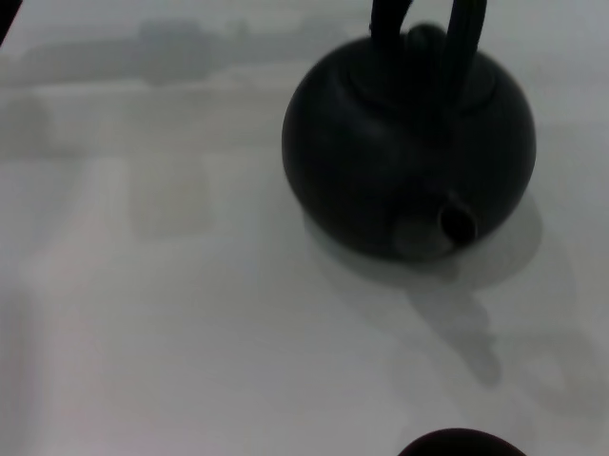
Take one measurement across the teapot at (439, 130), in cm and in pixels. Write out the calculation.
True size ≈ 12.4 cm
Endpoints: (283, 130), (534, 130)
Size in the image = 534 - 283 = 251 px
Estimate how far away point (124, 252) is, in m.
0.31
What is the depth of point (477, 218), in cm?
26.4
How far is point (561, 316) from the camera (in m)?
0.29
